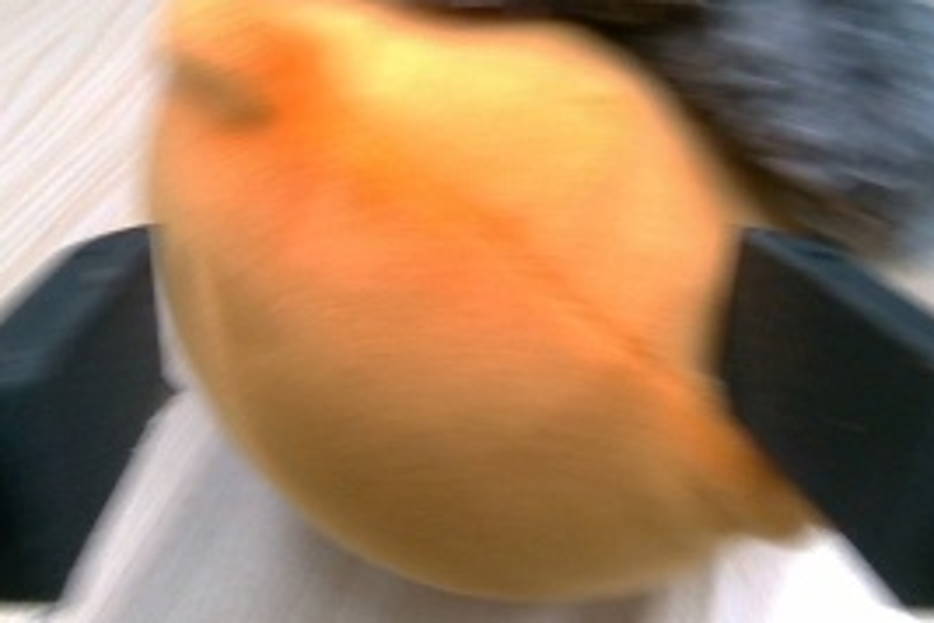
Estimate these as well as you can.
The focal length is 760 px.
Question: the orange plush at <449, 204> how wide
Use m. Digits only.
Answer: 0.071

Question: What's the depth to the orange plush at <449, 204>, in m? Digits only.
Answer: 0.084

